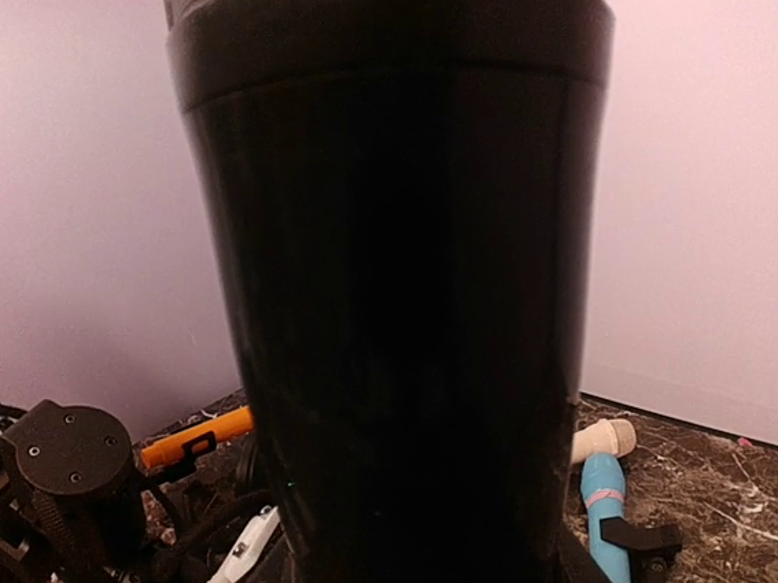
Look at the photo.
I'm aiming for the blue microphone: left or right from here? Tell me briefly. Confirmed: right.
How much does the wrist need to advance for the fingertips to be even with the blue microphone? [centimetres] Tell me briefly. 22.0 centimeters from the fingertips.
